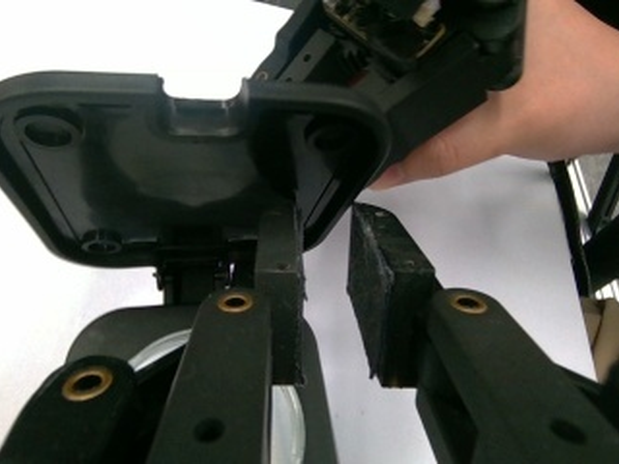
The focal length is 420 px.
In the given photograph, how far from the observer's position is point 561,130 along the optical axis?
0.567ft

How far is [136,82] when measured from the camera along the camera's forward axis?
0.216ft

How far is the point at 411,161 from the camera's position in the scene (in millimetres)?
163

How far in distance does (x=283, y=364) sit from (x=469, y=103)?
0.348ft

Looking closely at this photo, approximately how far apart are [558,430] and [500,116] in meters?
0.133

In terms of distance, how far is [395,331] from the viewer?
80 millimetres

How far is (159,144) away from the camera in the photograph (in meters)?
0.077

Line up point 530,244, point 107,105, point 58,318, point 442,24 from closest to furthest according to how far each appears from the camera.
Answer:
point 107,105, point 442,24, point 58,318, point 530,244

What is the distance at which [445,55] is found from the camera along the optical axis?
0.128m

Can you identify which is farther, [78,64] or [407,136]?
[78,64]

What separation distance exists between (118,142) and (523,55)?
0.412 feet

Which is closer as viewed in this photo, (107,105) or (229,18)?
(107,105)

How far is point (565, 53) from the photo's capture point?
6.34 inches

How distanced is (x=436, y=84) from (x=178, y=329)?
0.341ft

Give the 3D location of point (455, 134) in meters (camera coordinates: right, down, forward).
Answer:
(0.053, -0.036, 0.158)

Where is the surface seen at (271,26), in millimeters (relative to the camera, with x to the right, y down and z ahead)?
(-29, -156, 313)

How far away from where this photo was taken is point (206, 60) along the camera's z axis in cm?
28.1

